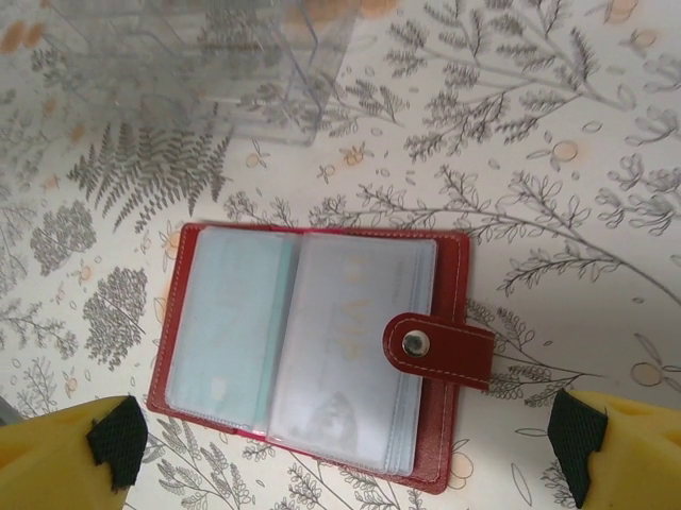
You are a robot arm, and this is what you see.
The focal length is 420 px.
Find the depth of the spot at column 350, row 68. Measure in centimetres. 22.6 centimetres or so.
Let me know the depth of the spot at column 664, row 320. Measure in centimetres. About 14.3 centimetres.
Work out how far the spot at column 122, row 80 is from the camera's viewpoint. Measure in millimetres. 313 millimetres from the camera.
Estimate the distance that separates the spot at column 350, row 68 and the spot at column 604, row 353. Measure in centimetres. That's roughly 18.2 centimetres.
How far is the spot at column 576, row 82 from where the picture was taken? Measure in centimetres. 17.4 centimetres, roughly.
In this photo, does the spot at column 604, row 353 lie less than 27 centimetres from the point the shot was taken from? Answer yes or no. yes
